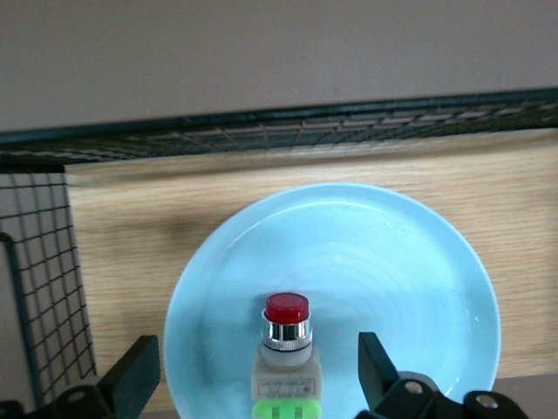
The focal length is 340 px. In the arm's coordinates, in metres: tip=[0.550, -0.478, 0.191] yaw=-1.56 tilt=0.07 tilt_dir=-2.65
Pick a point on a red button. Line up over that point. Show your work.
Red button: pixel (287, 349)
Going straight down, the gripper lands at: (261, 320)
Error right in the picture ≈ 0.014 m
Error up in the picture ≈ -0.012 m
Picture right, in the arm's axes = (cos(yaw), sin(yaw)) = (cos(-1.56), sin(-1.56)) = (0.011, -1.000)
Picture up, in the arm's axes = (-sin(yaw), cos(yaw)) = (1.000, 0.011)
Move = error right * picture right + error up * picture up = 0.014 * (0.011, -1.000) + (-0.012) * (1.000, 0.011) = (-0.012, -0.014) m
Goal = tip + move = (0.550, -0.478) + (-0.012, -0.014) = (0.538, -0.492) m
Length of the move = sqrt((-0.012)^2 + (-0.014)^2) = 0.018 m
Already lined up (within 0.02 m)? 0.018 < 0.02, so yes
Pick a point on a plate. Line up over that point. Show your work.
Plate: pixel (392, 262)
Going straight down, the gripper lands at: (261, 320)
Error right in the picture ≈ 0.081 m
Error up in the picture ≈ 0.023 m
Picture right, in the arm's axes = (cos(yaw), sin(yaw)) = (cos(-1.56), sin(-1.56)) = (0.011, -1.000)
Picture up, in the arm's axes = (-sin(yaw), cos(yaw)) = (1.000, 0.011)
Move = error right * picture right + error up * picture up = 0.081 * (0.011, -1.000) + 0.023 * (1.000, 0.011) = (0.024, -0.081) m
Goal = tip + move = (0.550, -0.478) + (0.024, -0.081) = (0.574, -0.559) m
Length of the move = sqrt(0.024^2 + (-0.081)^2) = 0.084 m
Already lined up (within 0.02 m)? 0.084 >= 0.02, so no
